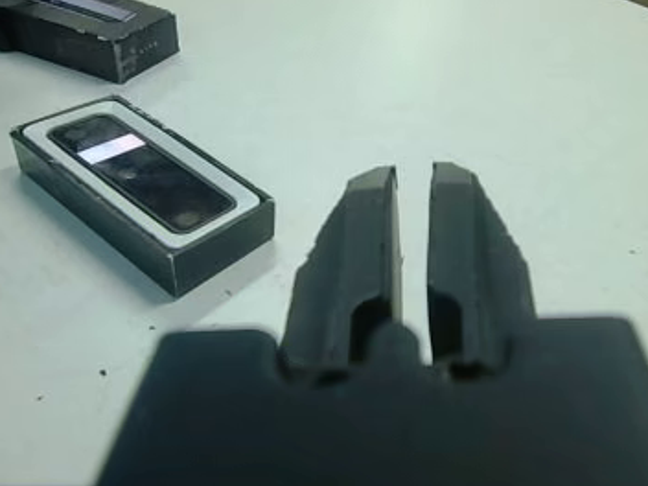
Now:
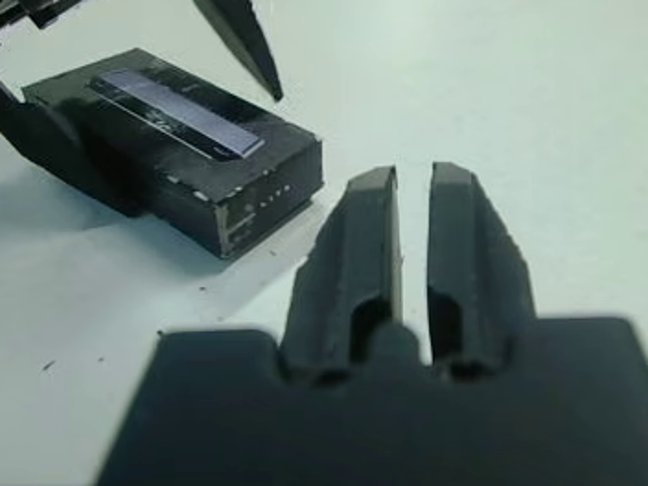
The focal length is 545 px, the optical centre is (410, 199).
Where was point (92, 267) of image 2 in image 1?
[44, 302]
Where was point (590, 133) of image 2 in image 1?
[566, 180]
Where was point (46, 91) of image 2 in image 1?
moved
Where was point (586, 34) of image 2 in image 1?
[572, 78]
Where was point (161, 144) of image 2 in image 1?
moved
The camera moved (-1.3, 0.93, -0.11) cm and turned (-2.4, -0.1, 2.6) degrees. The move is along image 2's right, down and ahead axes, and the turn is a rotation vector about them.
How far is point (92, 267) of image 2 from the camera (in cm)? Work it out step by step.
In image 1: (44, 302)
Lens distortion: small
Without the rotation = (44, 302) rotated by (2.4, 0.1, -2.6) degrees = (53, 295)
Shift in x = 53 - 92 = -39 px
Pixels from centre = 53 - 410 = -357 px
Depth = (focal length * move right - pixels from centre * move ahead) / shift = (545 * (-1.3) - (-357) * (-0.11)) / (-39) = (-708.5 - 39.27) / (-39) = -747.77 / (-39) = 19.2 cm
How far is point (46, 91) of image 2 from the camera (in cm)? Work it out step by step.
In image 1: it moved, so can't triangulate
Depth ~ 22.3 cm
